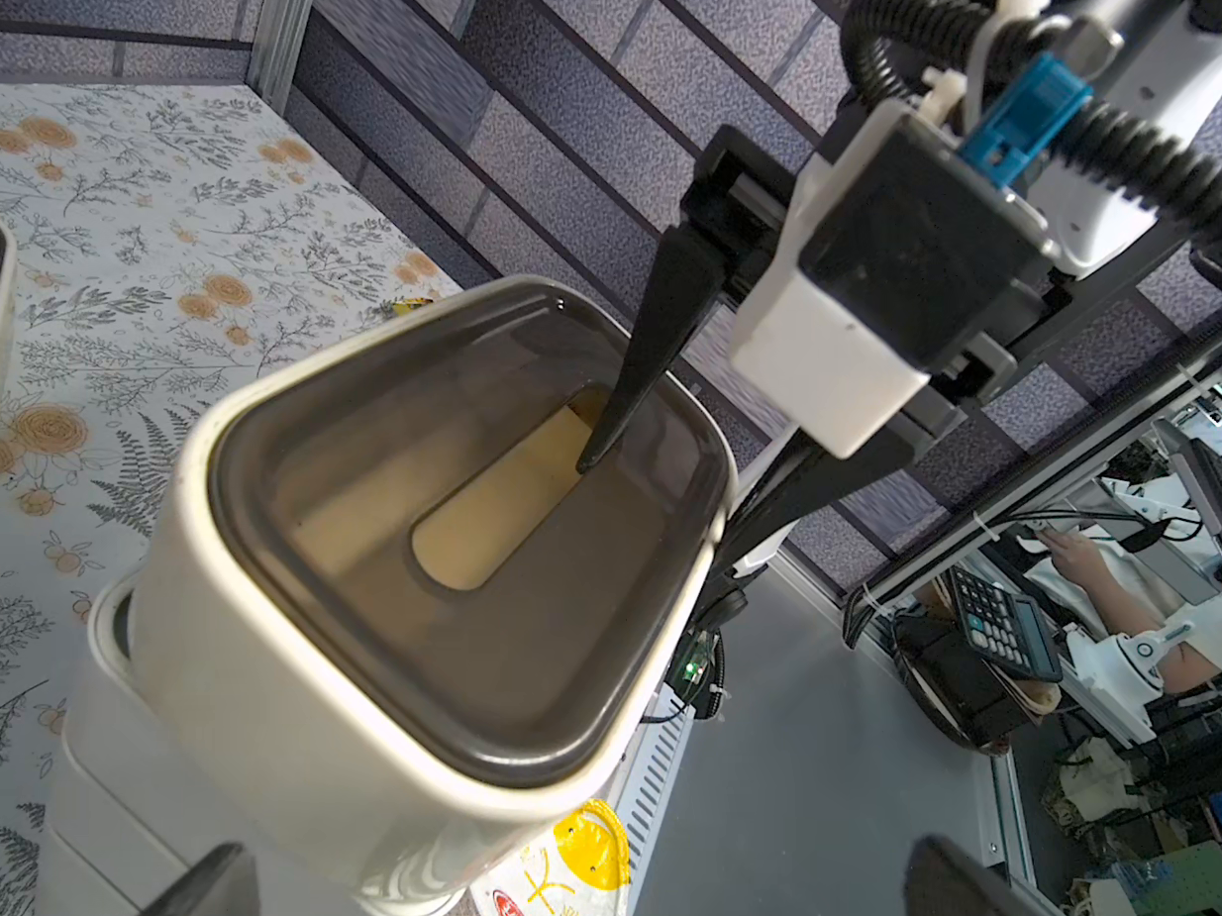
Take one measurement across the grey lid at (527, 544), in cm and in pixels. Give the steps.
Physical size ≈ 10.5 cm
Endpoints: (338, 364), (644, 655)
Size in pixels = sqrt((644 - 338)^2 + (655 - 364)^2) = 422 px
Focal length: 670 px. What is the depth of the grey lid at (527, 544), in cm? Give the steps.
Distance from the camera = focal length * physical size / size in pixels = 670 * 10.5 / 422 = 16.7 cm
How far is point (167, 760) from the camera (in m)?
0.171
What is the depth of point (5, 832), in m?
0.315
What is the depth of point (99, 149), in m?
0.621
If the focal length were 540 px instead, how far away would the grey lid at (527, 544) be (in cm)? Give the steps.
Distance from the camera = focal length * physical size / size in pixels = 540 * 10.5 / 422 = 13.4 cm
